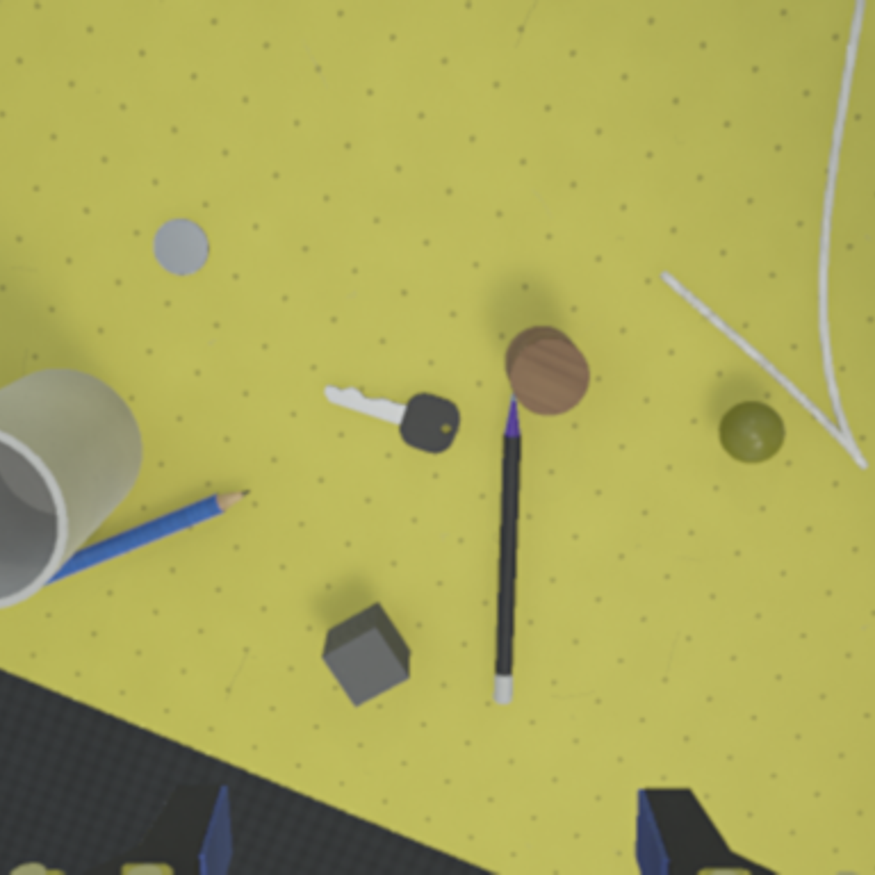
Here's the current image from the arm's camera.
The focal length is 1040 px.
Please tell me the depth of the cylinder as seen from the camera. Approximately 388mm.
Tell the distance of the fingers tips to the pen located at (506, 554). Approximately 283mm.
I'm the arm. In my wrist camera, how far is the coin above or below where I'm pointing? Up: 62mm.
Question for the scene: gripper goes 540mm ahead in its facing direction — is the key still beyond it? No.
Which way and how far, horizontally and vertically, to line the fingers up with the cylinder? Right: 44mm, up: 20mm.
